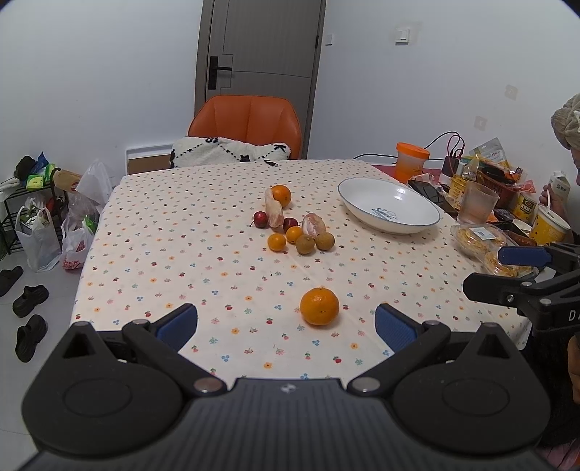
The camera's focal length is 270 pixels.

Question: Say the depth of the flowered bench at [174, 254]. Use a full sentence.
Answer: Measured from the camera, the flowered bench at [174, 254] is 0.347 metres away.

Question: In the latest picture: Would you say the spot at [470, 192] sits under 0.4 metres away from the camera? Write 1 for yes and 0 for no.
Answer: 0

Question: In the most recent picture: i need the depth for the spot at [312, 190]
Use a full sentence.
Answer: The z-distance from the camera to the spot at [312, 190] is 0.580 metres.

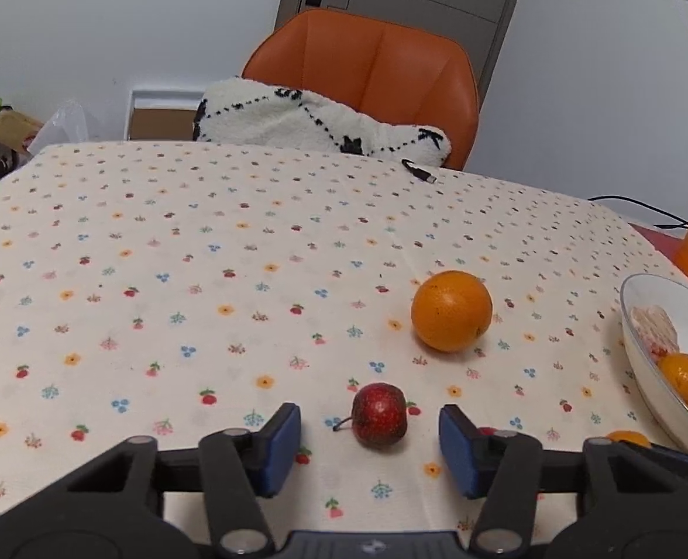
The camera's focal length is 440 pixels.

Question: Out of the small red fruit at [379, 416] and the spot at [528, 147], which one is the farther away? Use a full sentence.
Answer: Of the small red fruit at [379, 416] and the spot at [528, 147], the one farther from the camera is the spot at [528, 147].

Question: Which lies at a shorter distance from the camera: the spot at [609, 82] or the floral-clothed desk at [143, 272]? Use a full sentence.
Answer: Of the two, the spot at [609, 82] and the floral-clothed desk at [143, 272], the one nearest the camera is the floral-clothed desk at [143, 272].

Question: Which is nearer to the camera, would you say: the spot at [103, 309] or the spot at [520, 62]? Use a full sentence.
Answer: Depth-wise, of the spot at [103, 309] and the spot at [520, 62], the nearer is the spot at [103, 309].

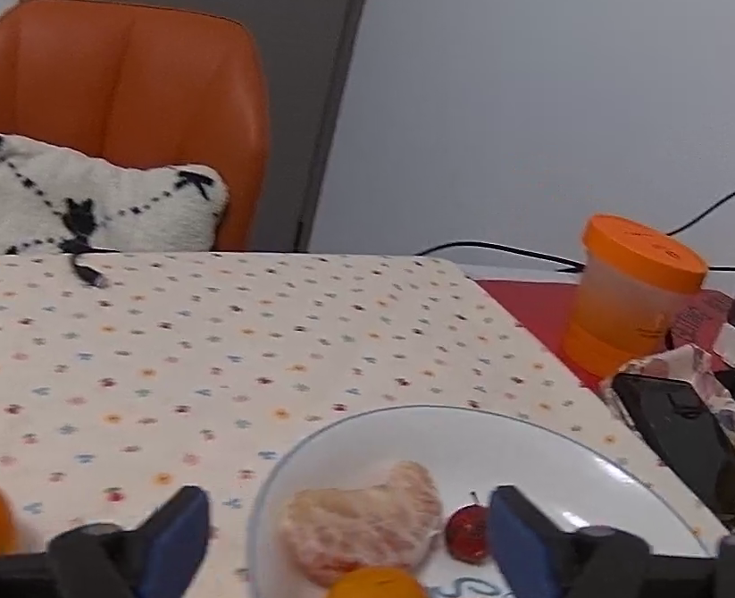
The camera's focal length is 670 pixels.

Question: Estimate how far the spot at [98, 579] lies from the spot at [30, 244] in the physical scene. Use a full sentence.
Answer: A straight line from the spot at [30, 244] to the spot at [98, 579] would be 0.739 metres long.

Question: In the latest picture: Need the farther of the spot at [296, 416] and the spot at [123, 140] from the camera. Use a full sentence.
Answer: Of the spot at [296, 416] and the spot at [123, 140], the more distant from the viewpoint is the spot at [123, 140].

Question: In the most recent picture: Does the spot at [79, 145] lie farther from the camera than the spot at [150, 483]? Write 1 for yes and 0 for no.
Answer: 1

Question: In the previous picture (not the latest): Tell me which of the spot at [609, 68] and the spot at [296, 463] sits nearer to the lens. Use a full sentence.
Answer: Comparing the spot at [609, 68] and the spot at [296, 463], the smaller distance from the camera belongs to the spot at [296, 463].

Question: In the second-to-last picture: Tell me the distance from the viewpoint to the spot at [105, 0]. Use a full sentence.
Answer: The camera is separated from the spot at [105, 0] by 1.140 metres.

